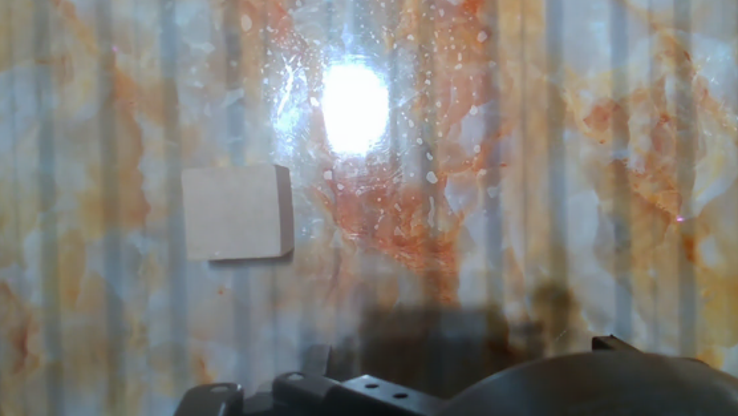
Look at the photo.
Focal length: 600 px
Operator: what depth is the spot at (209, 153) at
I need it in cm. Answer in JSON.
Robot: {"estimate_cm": 42.5}
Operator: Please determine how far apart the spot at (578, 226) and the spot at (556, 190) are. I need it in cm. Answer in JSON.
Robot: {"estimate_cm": 3.0}
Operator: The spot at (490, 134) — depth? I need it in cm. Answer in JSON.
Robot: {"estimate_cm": 42.7}
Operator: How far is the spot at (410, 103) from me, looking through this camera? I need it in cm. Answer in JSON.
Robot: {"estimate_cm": 42.6}
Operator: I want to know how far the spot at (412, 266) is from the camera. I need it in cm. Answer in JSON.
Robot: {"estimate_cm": 42.8}
